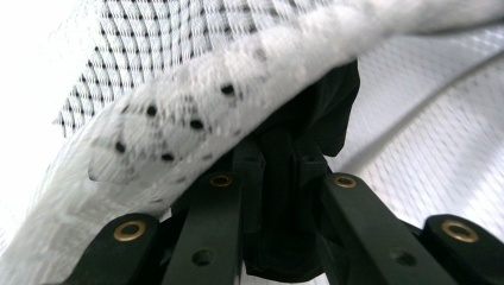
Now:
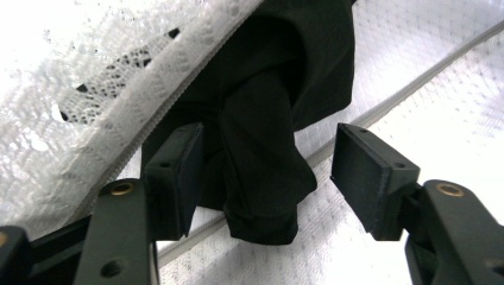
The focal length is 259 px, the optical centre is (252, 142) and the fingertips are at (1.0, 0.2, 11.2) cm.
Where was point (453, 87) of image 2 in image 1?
[439, 122]
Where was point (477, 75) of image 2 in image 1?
[459, 110]
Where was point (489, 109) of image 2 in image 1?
[471, 143]
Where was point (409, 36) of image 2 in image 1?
[397, 74]
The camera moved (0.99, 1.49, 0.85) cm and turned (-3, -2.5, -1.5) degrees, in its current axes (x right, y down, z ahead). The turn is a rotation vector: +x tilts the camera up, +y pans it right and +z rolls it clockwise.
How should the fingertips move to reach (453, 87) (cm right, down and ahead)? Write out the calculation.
Match in image 1: (439, 122)
Lens distortion: small
With the camera's turn undone = (439, 122) rotated by (3, 2.5, 1.5) degrees = (458, 113)
Parallax in y = 113 - 87 = 26 px
Pixels from centre = 113 - 142 = -29 px
Depth = (focal length * move down - pixels from centre * move ahead) / parallax = (259 * 1.49 - (-29) * 0.85) / 26 = (385.91 - (-24.65)) / 26 = 410.56 / 26 = 15.8 cm
Right of the camera = (x - centre x) * depth / focal length = (453 - 252) * 15.8 / 259 = 12.3 cm
Down from the camera = (y - centre y) * depth / focal length = (87 - 142) * 15.8 / 259 = -3.4 cm
Offset = (right, down, depth) - fingertips = (12.3, -3.4, 15.8) - (1.0, 0.2, 11.2) = (11.3, -3.6, 4.6) cm
Between the fingers? no
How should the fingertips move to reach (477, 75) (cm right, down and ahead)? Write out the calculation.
Match in image 1: (459, 110)
Lens distortion: small
With the camera's turn undone = (459, 110) rotated by (3, 2.5, 1.5) degrees = (481, 101)
Parallax in y = 101 - 75 = 26 px
Pixels from centre = 101 - 142 = -41 px
Depth = (focal length * move down - pixels from centre * move ahead) / parallax = (259 * 1.49 - (-41) * 0.85) / 26 = (385.91 - (-34.85)) / 26 = 420.76 / 26 = 16.2 cm
Right of the camera: about 14.2 cm
Down from the camera: about -4.3 cm
Offset = (right, down, depth) - fingertips = (14.2, -4.3, 16.2) - (1.0, 0.2, 11.2) = (13.2, -4.5, 5.0) cm
Between the fingers? no
